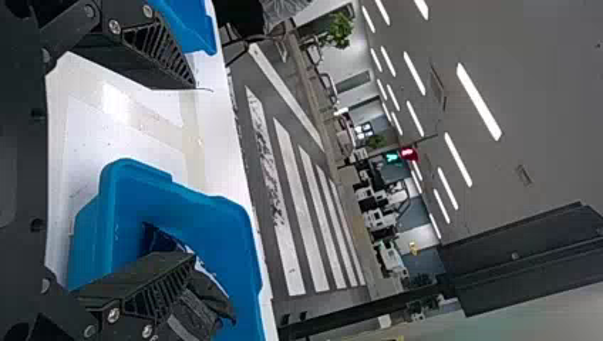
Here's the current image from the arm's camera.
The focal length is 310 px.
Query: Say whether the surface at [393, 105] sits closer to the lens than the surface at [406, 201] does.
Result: Yes
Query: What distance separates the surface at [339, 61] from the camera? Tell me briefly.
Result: Roughly 773 cm.
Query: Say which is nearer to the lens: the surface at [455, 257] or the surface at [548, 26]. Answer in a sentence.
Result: The closer one is the surface at [455, 257].
